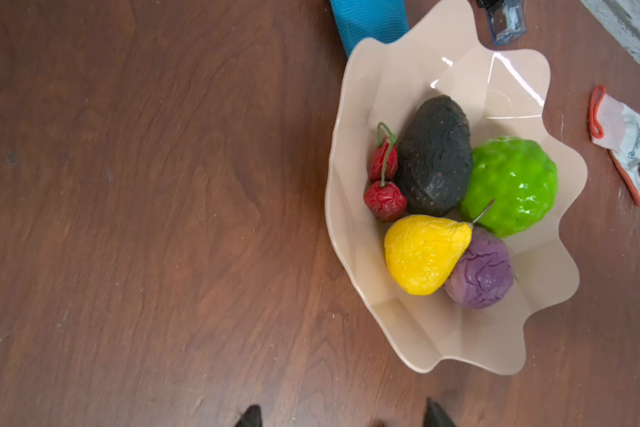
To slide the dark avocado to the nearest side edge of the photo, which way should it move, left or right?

right

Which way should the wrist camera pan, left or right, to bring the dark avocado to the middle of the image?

right

